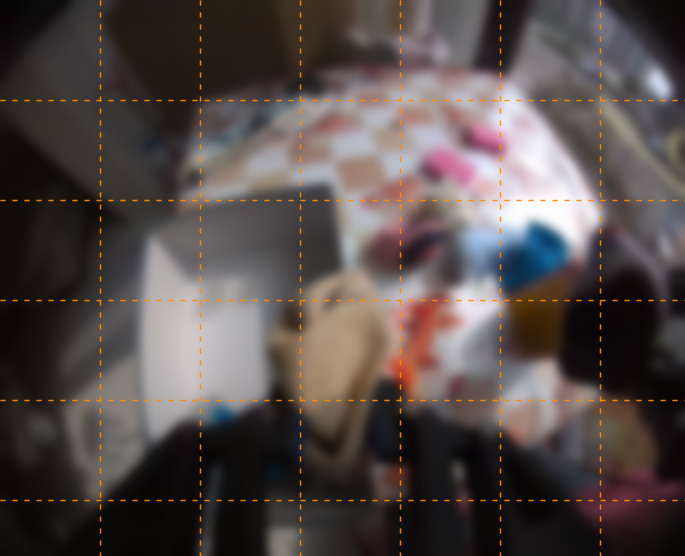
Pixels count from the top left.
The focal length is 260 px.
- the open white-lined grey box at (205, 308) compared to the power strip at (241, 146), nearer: The open white-lined grey box.
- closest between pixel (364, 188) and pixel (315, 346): Pixel (315, 346).
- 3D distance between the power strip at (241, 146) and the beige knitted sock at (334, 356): 39 centimetres.
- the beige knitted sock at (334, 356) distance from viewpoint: 8 centimetres.
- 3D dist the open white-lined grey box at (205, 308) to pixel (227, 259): 7 centimetres.
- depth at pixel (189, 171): 37 centimetres.
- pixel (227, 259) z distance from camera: 32 centimetres.
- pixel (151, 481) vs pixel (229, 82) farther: Pixel (229, 82).
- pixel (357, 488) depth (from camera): 18 centimetres.
